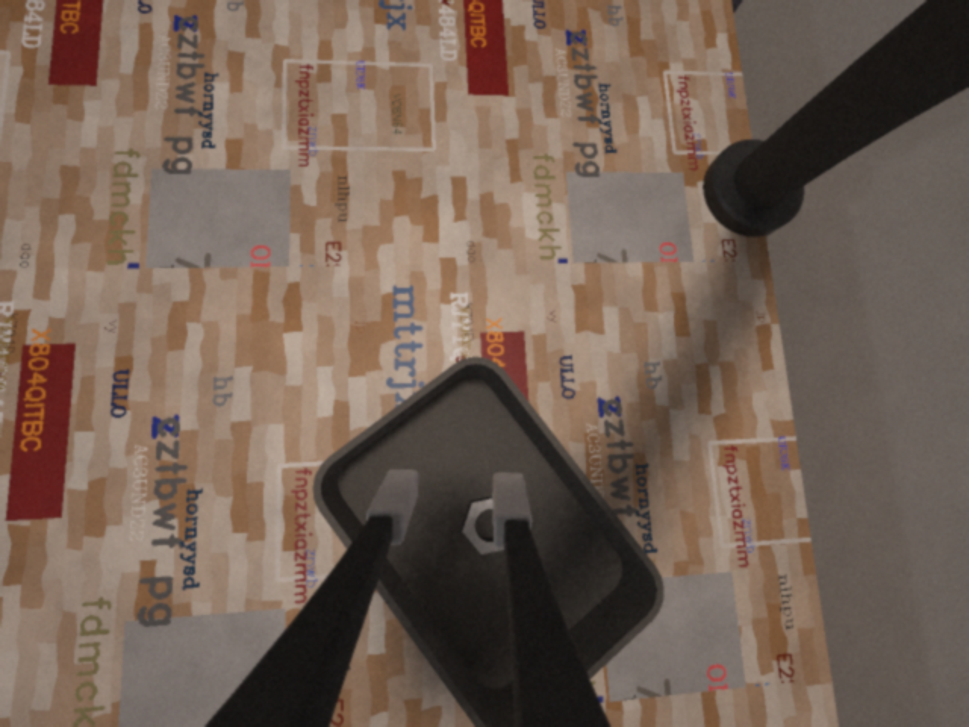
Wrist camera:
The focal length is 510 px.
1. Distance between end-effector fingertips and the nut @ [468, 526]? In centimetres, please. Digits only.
27.4
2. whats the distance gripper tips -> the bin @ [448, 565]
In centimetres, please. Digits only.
30.0
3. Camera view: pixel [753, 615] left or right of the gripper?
right
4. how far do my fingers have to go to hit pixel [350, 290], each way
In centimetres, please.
10.7 to the left, 4.7 up, 31.3 forward
